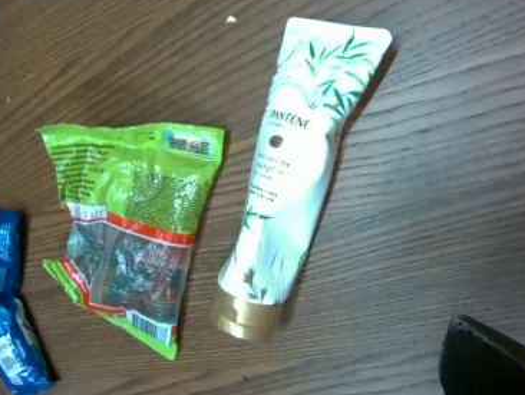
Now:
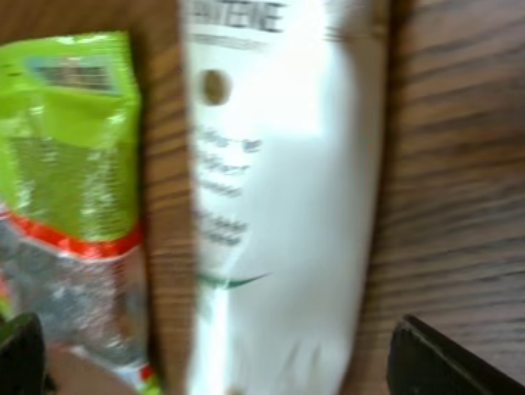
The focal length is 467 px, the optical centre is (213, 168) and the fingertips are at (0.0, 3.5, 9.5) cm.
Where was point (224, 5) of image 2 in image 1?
[286, 114]
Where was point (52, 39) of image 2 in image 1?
[184, 125]
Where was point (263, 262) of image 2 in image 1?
[280, 211]
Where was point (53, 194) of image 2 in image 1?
[156, 204]
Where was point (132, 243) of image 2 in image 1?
[192, 240]
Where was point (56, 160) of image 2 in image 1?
[163, 185]
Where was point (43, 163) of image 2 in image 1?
[154, 186]
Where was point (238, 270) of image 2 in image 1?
[269, 213]
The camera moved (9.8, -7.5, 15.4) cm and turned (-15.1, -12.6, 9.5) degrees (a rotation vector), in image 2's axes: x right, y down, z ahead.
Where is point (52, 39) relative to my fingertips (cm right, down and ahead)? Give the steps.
Match in image 1: (184, 125)
Lens distortion: small
Corrected for the turn = (184, 125) rotated by (15.1, 12.6, -9.5) degrees = (271, -9)
Parallax in x = 271 - 52 = 219 px
Pixels from centre = 271 - 213 = 58 px
Depth = (focal length * move right - pixels from centre * move ahead) / parallax = (467 * 9.8 - 58 * 15.4) / 219 = (4576.6 - 893.2) / 219 = 3683.4 / 219 = 16.8 cm
Right of the camera = (x - centre x) * depth / focal length = (52 - 213) * 16.8 / 467 = -5.8 cm
Down from the camera = (y - centre y) * depth / focal length = (39 - 168) * 16.8 / 467 = -4.6 cm
Offset = (right, down, depth) - fingertips = (-5.8, -4.6, 16.8) - (0.0, 3.5, 9.5) = (-5.8, -8.1, 7.3) cm
Between the fingers? no
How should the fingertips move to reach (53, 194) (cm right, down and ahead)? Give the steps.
Match in image 1: (156, 204)
Lens distortion: small
Corrected for the turn = (156, 204) rotated by (15.1, 12.6, -9.5) degrees = (256, 80)
Parallax in x = 256 - 53 = 203 px
Pixels from centre = 256 - 213 = 43 px
Depth = (focal length * move right - pixels from centre * move ahead) / parallax = (467 * 9.8 - 43 * 15.4) / 203 = (4576.6 - 662.2) / 203 = 3914.4 / 203 = 19.3 cm
Right of the camera = (x - centre x) * depth / focal length = (53 - 213) * 19.3 / 467 = -6.6 cm
Down from the camera = (y - centre y) * depth / focal length = (194 - 168) * 19.3 / 467 = 1.1 cm
Offset = (right, down, depth) - fingertips = (-6.6, 1.1, 19.3) - (0.0, 3.5, 9.5) = (-6.6, -2.4, 9.8) cm
Between the fingers? no
